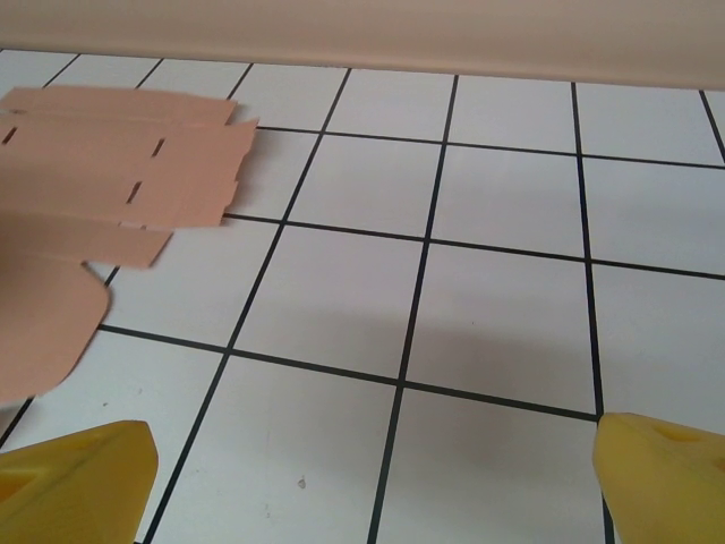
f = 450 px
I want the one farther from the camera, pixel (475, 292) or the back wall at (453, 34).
back wall at (453, 34)
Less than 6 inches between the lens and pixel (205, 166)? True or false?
false
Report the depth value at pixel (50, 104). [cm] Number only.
41.9
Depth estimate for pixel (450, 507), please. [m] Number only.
0.201
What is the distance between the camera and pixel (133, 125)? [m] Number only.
0.391
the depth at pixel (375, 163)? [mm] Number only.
340
